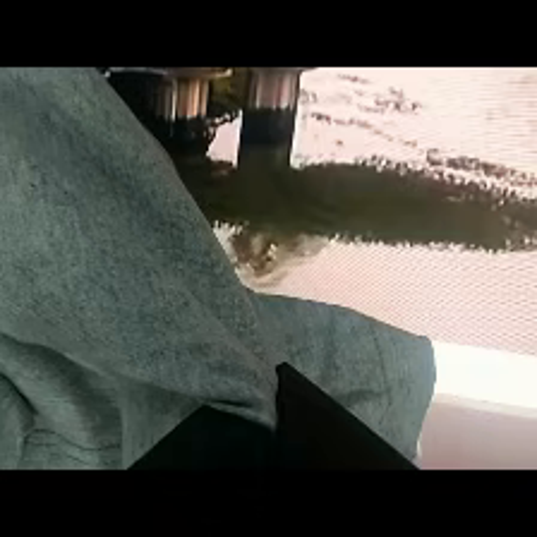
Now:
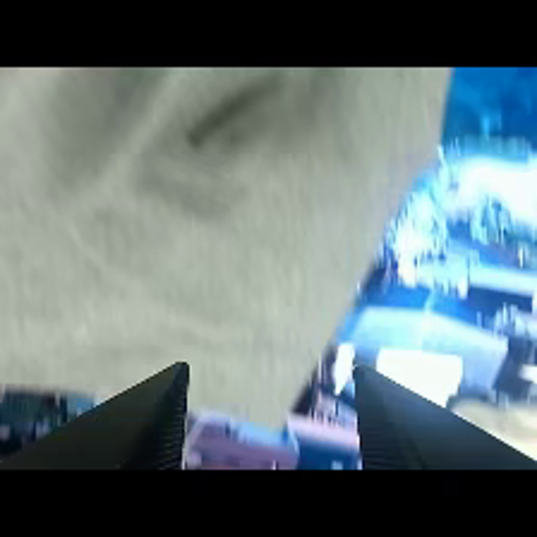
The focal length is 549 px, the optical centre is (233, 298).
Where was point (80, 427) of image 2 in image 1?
on the gripper
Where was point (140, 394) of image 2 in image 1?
on the gripper
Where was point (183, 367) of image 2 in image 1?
on the gripper
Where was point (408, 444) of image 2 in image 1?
on the gripper
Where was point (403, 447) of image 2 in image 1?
on the gripper
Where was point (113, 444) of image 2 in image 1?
on the gripper
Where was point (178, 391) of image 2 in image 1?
on the gripper
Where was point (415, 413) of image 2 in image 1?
on the gripper
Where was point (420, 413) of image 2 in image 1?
on the gripper
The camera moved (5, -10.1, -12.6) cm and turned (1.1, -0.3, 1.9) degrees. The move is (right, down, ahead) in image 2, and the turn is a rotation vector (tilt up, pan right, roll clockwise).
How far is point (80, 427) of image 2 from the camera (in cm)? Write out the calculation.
Match in image 1: it moves with the camera, so can't triangulate
Estimated depth ~ 11.7 cm
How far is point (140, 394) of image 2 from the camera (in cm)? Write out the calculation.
Match in image 1: it moves with the camera, so can't triangulate
Estimated depth ~ 13.8 cm
